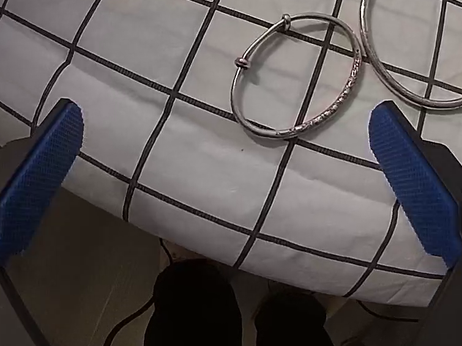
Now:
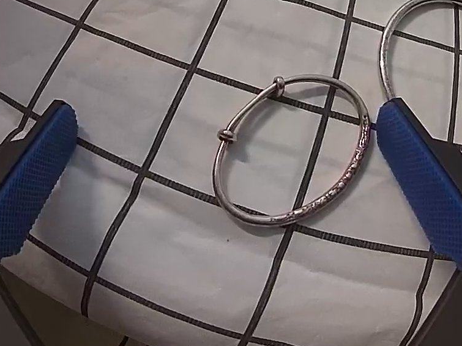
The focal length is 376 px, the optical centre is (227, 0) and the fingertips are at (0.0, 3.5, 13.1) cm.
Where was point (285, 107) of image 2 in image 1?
[290, 39]
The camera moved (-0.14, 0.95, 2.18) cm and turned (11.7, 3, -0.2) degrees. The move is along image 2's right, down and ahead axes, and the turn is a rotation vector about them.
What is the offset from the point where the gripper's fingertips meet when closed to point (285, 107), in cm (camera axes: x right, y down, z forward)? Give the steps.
Same point in image 1: (290, 39)
Lens distortion: small
Corrected for the turn = (290, 39) rotated by (-11.7, -3, 0.2) degrees = (272, 119)
Shift in x = 272 - 285 = -13 px
Pixels from centre = 272 - 227 = 45 px
Depth = (focal length * move right - pixels from centre * move ahead) / shift = (376 * (-0.14) - 45 * 2.18) / (-13) = (-52.64 - 98.1) / (-13) = -150.74 / (-13) = 11.6 cm
Right of the camera = (x - centre x) * depth / focal length = (285 - 227) * 11.6 / 376 = 1.8 cm
Down from the camera = (y - centre y) * depth / focal length = (107 - 0) * 11.6 / 376 = 3.3 cm
From the fingertips = (right, down, depth) - fingertips = (1.8, 3.3, 11.6) - (0.0, 3.5, 13.1) = (1.8, -0.2, -1.5) cm
Is that point where the fingertips would close? yes
